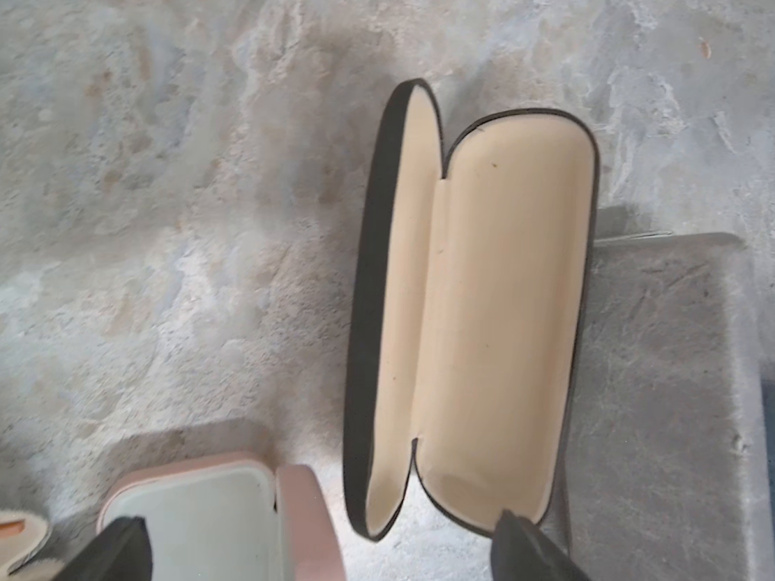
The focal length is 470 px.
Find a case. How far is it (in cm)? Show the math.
Position in the image: (479, 220)
Edges: (440, 508), (491, 115)
Apparent span = √((491 - 440)² + (508 - 115)²) = 396 px
Physical span ≈ 15.8 cm
Distance = focal length × physical span / apparent span = 470 × 15.8 / 396 = 18.8 cm
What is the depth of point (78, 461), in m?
0.18
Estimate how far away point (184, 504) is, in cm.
18.4
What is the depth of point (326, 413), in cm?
20.2
